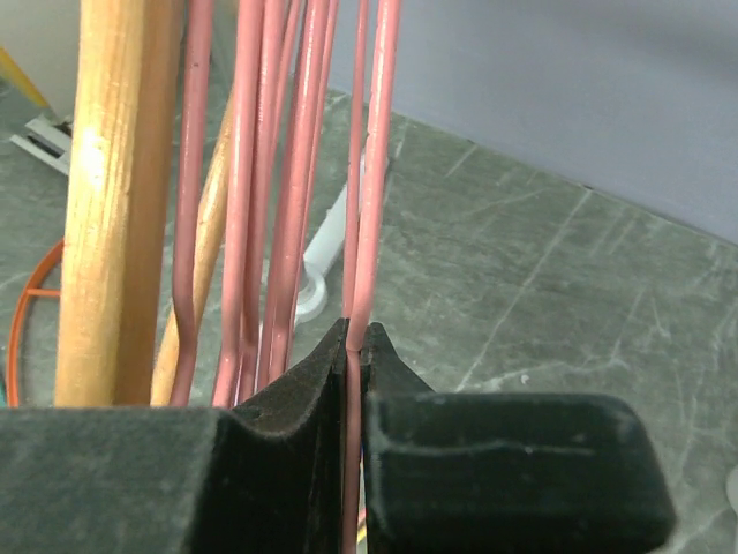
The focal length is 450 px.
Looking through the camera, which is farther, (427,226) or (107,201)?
(427,226)

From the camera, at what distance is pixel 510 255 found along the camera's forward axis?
0.517m

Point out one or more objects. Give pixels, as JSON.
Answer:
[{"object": "wooden hanger", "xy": [110, 195]}]

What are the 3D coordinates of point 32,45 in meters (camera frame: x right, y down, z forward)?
(-0.292, -0.193, 0.380)

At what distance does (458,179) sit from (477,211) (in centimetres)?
4.8

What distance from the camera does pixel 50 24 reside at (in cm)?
38.2

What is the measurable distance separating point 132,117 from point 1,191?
55.0 centimetres

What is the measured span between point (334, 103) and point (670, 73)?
0.361 m

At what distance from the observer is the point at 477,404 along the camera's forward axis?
33mm

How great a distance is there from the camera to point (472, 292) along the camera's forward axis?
49.8cm

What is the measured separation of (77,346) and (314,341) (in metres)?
0.378

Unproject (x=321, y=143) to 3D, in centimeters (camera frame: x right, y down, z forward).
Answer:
(-6.8, -15.7, 54.8)

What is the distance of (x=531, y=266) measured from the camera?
1.688 ft

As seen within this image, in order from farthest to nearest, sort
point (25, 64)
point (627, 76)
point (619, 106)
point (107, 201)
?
point (619, 106)
point (627, 76)
point (25, 64)
point (107, 201)

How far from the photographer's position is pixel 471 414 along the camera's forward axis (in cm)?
3.3

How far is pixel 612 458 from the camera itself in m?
0.031

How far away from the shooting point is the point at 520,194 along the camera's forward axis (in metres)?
0.547

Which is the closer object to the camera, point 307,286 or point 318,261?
point 307,286
